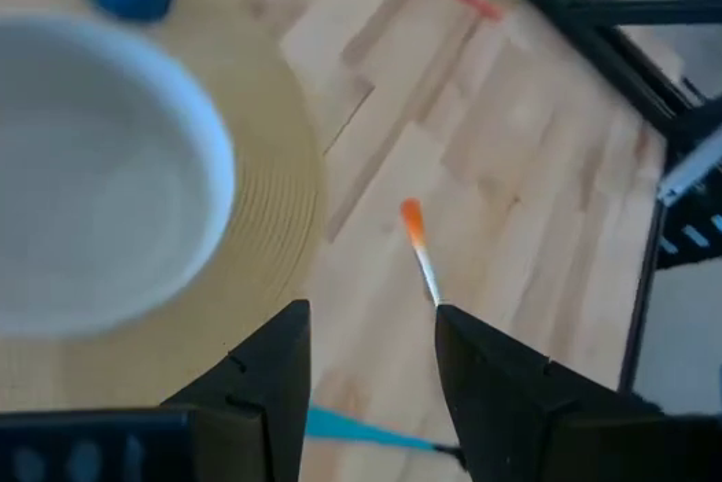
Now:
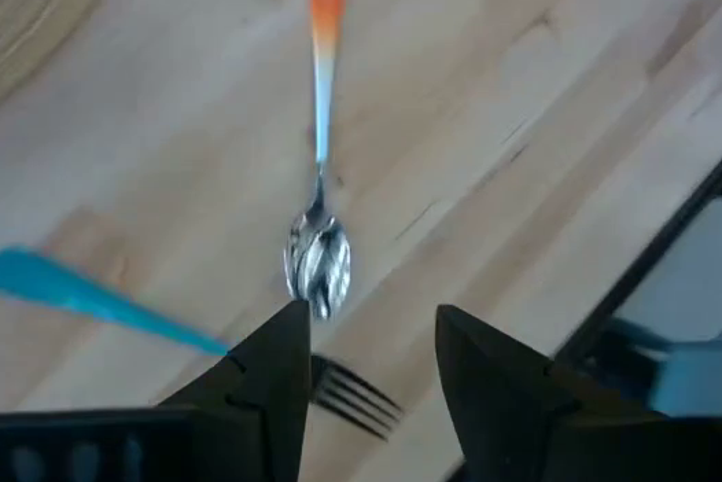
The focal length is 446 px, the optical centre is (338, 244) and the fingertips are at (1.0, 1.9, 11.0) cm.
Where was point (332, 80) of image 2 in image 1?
[430, 262]
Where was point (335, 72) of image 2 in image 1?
[430, 258]
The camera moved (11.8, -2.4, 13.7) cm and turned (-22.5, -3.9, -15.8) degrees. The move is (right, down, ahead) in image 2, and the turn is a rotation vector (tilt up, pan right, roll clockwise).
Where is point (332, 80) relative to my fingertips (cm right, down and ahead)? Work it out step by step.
Same point in image 1: (430, 262)
Lens distortion: small
With the camera's turn undone = (430, 262) rotated by (22.5, 3.9, 15.8) degrees = (484, 113)
Parallax in x = 484 - 332 = 152 px
Pixels from centre = 484 - 338 = 146 px
Depth = (focal length × move right - pixels from centre × move ahead) / parallax = (446 × 11.8 - 146 × 13.7) / 152 = (5262.8 - 2000.2) / 152 = 3262.6 / 152 = 21.5 cm
Right of the camera = (x - centre x) × depth / focal length = (332 - 338) × 21.5 / 446 = -0.3 cm
Down from the camera = (y - centre y) × depth / focal length = (80 - 244) × 21.5 / 446 = -7.9 cm
Offset = (right, down, depth) - fingertips = (-0.3, -7.9, 21.5) - (1.0, 1.9, 11.0) = (-1.3, -9.8, 10.5) cm
Between the fingers? no
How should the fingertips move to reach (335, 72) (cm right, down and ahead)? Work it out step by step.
Same point in image 1: (430, 258)
Lens distortion: small
With the camera's turn undone = (430, 258) rotated by (22.5, 3.9, 15.8) degrees = (486, 108)
Parallax in x = 486 - 335 = 151 px
Pixels from centre = 486 - 338 = 148 px
Depth = (focal length × move right - pixels from centre × move ahead) / parallax = (446 × 11.8 - 148 × 13.7) / 151 = (5262.8 - 2027.6) / 151 = 3235.2 / 151 = 21.4 cm
Right of the camera = (x - centre x) × depth / focal length = (335 - 338) × 21.4 / 446 = -0.1 cm
Down from the camera = (y - centre y) × depth / focal length = (72 - 244) × 21.4 / 446 = -8.3 cm
Offset = (right, down, depth) - fingertips = (-0.1, -8.3, 21.4) - (1.0, 1.9, 11.0) = (-1.1, -10.2, 10.4) cm
Between the fingers? no
